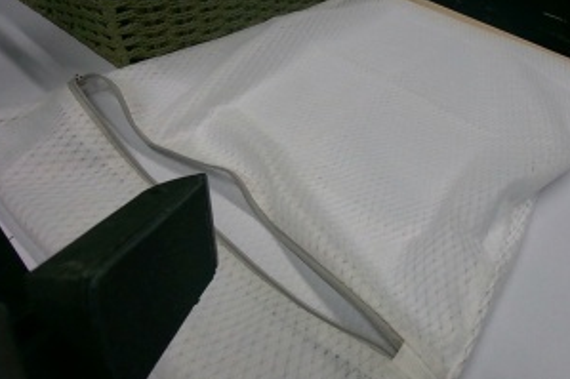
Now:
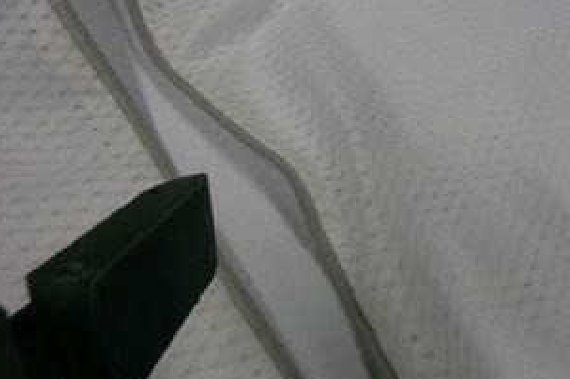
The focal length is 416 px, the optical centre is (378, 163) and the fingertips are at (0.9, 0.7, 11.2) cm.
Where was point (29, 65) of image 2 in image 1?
[77, 145]
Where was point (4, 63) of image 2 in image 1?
[64, 145]
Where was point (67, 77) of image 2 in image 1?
[98, 150]
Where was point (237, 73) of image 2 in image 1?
[193, 143]
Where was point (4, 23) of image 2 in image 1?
[64, 126]
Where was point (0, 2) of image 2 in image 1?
[60, 117]
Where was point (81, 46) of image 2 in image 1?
[106, 134]
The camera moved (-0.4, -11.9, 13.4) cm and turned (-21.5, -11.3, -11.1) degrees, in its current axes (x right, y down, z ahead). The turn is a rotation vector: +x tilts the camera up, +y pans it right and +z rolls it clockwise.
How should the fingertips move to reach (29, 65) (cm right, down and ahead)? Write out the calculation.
Match in image 1: (77, 145)
Lens distortion: small
Corrected for the turn = (77, 145) rotated by (21.5, 11.3, 11.1) degrees = (186, -62)
Shift in x = 186 - 29 = 157 px
Pixels from centre = 186 - 378 = -192 px
Depth = (focal length * move right - pixels from centre * move ahead) / shift = (416 * (-0.4) - (-192) * 13.4) / 157 = (-166.4 - (-2572.8)) / 157 = 2406.4 / 157 = 15.3 cm
Right of the camera ~ -13.0 cm
Down from the camera ~ -3.6 cm
Offset = (right, down, depth) - fingertips = (-13.0, -3.6, 15.3) - (0.9, 0.7, 11.2) = (-13.9, -4.3, 4.1) cm
Between the fingers? no
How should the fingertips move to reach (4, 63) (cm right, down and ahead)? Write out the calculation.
Match in image 1: (64, 145)
Lens distortion: small
Corrected for the turn = (64, 145) rotated by (21.5, 11.3, 11.1) degrees = (175, -64)
Shift in x = 175 - 4 = 171 px
Pixels from centre = 175 - 378 = -203 px
Depth = (focal length * move right - pixels from centre * move ahead) / shift = (416 * (-0.4) - (-203) * 13.4) / 171 = (-166.4 - (-2720.2)) / 171 = 2553.8 / 171 = 14.9 cm
Right of the camera = (x - centre x) * depth / focal length = (4 - 378) * 14.9 / 416 = -13.4 cm
Down from the camera = (y - centre y) * depth / focal length = (63 - 163) * 14.9 / 416 = -3.6 cm
Offset = (right, down, depth) - fingertips = (-13.4, -3.6, 14.9) - (0.9, 0.7, 11.2) = (-14.3, -4.3, 3.7) cm
Between the fingers? no
